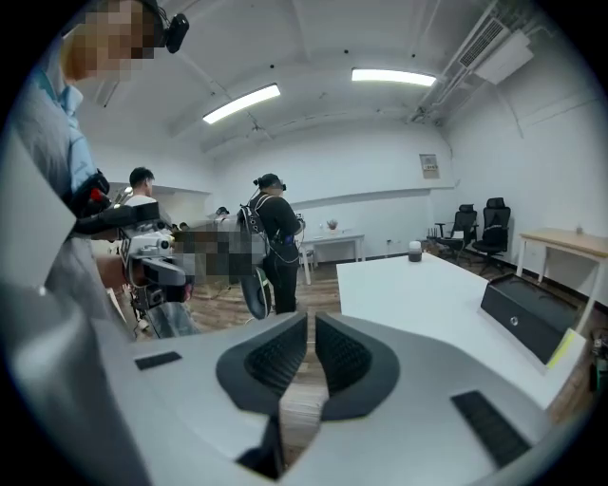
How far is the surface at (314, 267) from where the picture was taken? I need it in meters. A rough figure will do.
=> 3.16 meters
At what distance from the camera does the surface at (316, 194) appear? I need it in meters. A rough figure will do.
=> 2.92 meters
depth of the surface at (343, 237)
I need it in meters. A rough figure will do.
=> 2.14 meters
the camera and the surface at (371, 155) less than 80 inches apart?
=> no
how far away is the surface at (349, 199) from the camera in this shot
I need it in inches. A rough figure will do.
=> 114 inches
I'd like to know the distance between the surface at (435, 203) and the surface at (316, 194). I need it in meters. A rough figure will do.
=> 2.67 meters
